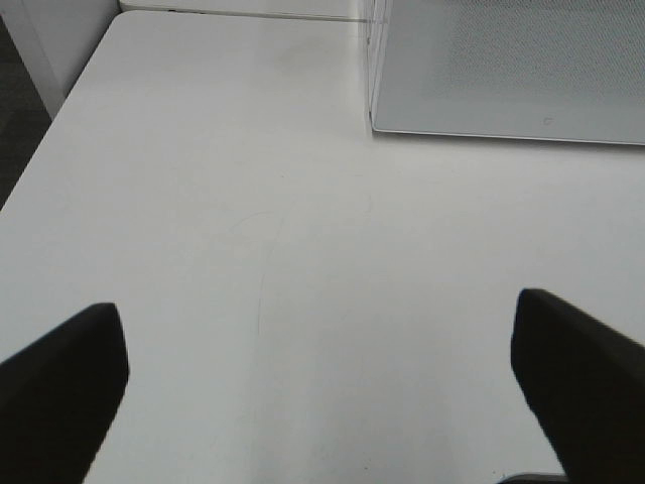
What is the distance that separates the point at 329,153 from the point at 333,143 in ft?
0.06

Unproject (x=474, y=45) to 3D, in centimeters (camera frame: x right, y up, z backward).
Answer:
(13.7, 15.5, -44.7)

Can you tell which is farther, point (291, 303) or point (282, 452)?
point (291, 303)

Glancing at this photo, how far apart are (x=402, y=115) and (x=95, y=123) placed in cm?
33.1

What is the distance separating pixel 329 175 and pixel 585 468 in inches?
16.56

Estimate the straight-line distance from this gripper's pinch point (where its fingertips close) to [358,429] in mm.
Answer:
249

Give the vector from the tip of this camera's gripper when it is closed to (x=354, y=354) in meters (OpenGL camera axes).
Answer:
(0.026, -0.070, -0.257)

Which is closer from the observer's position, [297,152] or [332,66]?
[297,152]

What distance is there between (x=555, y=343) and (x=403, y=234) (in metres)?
0.35

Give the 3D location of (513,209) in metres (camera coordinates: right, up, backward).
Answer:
(0.185, 0.010, -0.479)

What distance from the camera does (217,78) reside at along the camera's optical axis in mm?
609

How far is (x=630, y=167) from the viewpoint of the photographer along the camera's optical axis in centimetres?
52.1

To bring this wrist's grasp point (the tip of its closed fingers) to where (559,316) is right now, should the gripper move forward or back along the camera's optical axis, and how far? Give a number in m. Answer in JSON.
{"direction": "back", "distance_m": 0.018}

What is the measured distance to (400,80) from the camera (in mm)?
475

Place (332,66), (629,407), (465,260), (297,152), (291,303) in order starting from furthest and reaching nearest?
(332,66) > (297,152) > (465,260) > (291,303) > (629,407)

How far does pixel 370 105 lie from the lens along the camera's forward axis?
1.787ft

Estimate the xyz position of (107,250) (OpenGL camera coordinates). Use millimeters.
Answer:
(-185, -26, -434)

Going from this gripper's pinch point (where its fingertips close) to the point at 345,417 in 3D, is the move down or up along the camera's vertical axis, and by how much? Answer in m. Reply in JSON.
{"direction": "down", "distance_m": 0.106}

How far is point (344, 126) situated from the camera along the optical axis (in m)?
0.56

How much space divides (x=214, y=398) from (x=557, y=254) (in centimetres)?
31.5

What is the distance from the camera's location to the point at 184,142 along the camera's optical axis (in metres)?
0.53

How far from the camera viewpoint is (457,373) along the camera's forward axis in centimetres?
37.1

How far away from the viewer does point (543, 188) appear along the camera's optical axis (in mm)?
498

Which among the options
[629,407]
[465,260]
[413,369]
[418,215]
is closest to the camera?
[629,407]

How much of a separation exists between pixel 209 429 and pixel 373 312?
0.15m

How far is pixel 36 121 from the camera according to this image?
1.55 meters

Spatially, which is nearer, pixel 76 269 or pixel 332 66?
pixel 76 269
